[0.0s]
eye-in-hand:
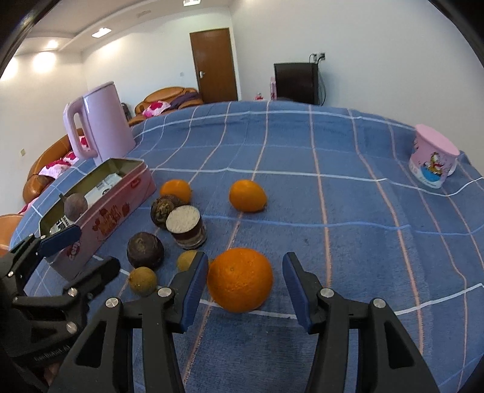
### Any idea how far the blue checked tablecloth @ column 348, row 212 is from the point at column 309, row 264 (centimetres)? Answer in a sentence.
I get 8.2 centimetres.

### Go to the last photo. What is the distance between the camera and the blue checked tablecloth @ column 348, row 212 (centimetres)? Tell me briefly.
Maybe 18.2 centimetres.

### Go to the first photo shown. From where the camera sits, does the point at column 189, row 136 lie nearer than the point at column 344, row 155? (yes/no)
No.

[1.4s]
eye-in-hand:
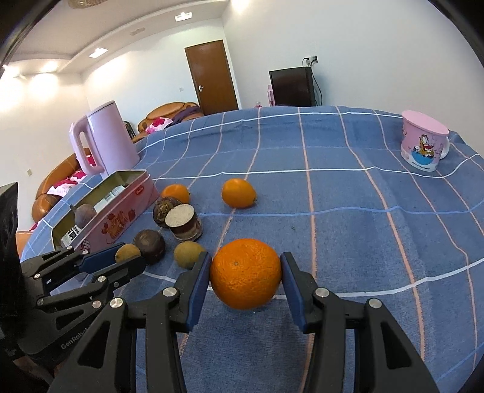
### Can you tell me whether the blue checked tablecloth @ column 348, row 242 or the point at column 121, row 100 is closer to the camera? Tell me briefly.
Going with the blue checked tablecloth @ column 348, row 242.

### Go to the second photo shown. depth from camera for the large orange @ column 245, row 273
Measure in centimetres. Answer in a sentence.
It's 9.8 centimetres away.

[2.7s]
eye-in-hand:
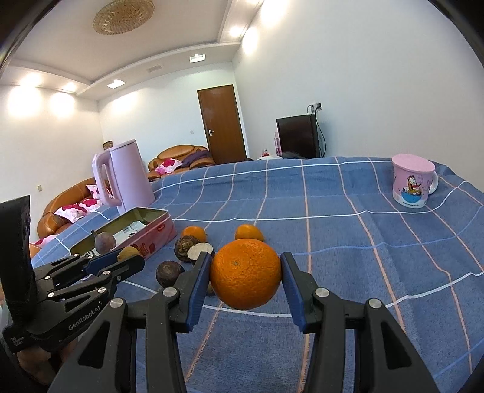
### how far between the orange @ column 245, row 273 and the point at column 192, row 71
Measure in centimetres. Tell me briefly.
Roughly 490.9 centimetres in a straight line.

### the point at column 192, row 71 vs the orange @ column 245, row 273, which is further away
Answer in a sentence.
The point at column 192, row 71 is the farther one.

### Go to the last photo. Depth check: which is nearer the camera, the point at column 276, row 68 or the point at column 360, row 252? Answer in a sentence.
The nearer one is the point at column 360, row 252.

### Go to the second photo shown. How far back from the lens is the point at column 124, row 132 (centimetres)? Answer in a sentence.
I'd say 41.8 centimetres.

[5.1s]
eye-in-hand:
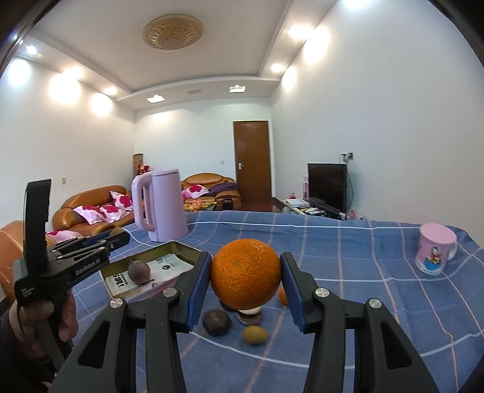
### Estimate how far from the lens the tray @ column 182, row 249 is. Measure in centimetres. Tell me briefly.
Roughly 40.5 centimetres.

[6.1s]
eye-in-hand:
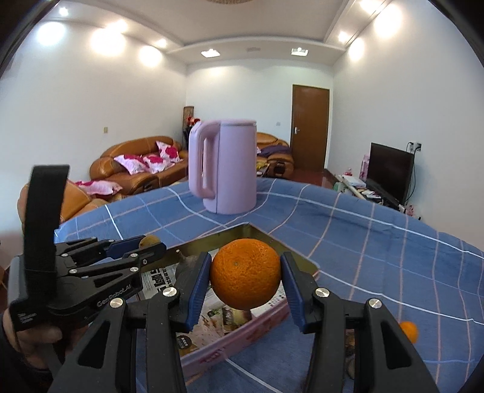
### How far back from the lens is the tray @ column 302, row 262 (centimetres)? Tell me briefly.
Estimated at 22.4 centimetres.

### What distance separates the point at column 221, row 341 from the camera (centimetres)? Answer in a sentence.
The point at column 221, row 341 sits about 12.3 centimetres away.

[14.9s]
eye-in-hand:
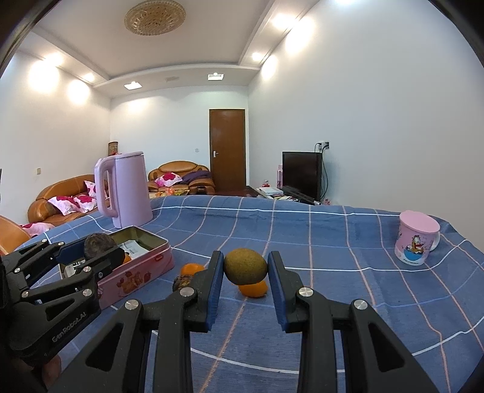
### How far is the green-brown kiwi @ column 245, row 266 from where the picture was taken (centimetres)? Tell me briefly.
Roughly 11.0 centimetres.

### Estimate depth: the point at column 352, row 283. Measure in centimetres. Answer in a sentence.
It's roughly 23.3 centimetres from the lens.

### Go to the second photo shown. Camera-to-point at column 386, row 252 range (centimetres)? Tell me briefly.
Approximately 12.6 centimetres.

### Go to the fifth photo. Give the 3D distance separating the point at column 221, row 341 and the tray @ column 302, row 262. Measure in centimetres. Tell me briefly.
Best guess: 14.3 centimetres.

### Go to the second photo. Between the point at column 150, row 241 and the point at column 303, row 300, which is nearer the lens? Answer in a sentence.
The point at column 303, row 300 is closest.

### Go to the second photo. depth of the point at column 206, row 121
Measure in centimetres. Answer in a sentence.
The camera is 42.1 centimetres from the point at column 206, row 121.

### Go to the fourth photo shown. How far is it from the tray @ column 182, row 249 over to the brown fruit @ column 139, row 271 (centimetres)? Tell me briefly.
Close to 12.6 centimetres.

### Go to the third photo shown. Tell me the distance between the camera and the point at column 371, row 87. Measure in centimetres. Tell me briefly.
80.3 centimetres or so.

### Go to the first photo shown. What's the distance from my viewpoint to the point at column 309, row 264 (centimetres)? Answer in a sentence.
I'd estimate 14.6 centimetres.

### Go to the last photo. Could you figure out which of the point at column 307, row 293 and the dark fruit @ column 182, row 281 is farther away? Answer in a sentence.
The dark fruit @ column 182, row 281 is the more distant one.

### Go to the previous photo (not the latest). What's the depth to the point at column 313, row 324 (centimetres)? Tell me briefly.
Maybe 6.1 centimetres.

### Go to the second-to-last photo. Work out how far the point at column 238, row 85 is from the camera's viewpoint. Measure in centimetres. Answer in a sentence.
I'd estimate 365.8 centimetres.

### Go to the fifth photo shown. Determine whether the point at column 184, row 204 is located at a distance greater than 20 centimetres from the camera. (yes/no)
Yes.

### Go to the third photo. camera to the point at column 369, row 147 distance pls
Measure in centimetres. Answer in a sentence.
The camera is 104.5 centimetres from the point at column 369, row 147.

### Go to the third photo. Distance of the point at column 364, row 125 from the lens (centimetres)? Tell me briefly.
Looks like 102.0 centimetres.

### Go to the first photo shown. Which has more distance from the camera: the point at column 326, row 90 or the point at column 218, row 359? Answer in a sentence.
The point at column 326, row 90 sits farther back.

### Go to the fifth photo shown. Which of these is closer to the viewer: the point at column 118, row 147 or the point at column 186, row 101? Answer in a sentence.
It's the point at column 118, row 147.

